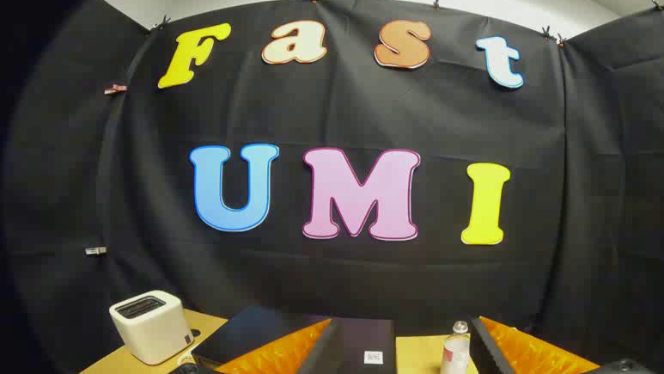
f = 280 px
[request] please estimate depth for the surface at (x=210, y=74)
[reply] 0.987 meters
[request] Point to the small bottle, then give the depth in m. If it isn't there, say "none".
[reply] (x=455, y=356), 0.427 meters
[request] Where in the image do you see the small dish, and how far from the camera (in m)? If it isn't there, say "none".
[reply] none
